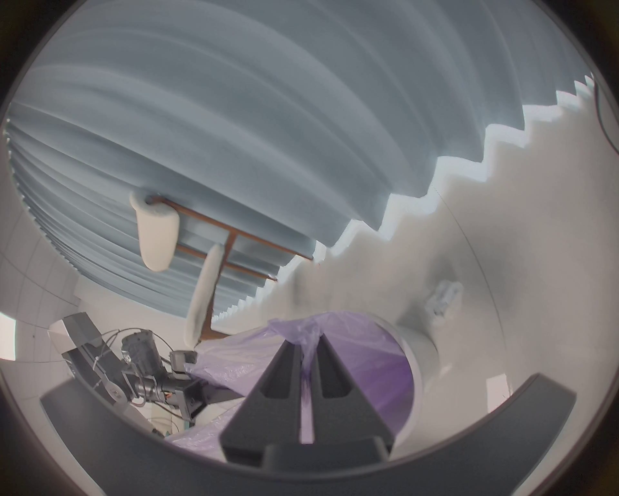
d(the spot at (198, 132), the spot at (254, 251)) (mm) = 575
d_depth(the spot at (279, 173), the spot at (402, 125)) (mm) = 186
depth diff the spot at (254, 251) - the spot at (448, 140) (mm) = 506
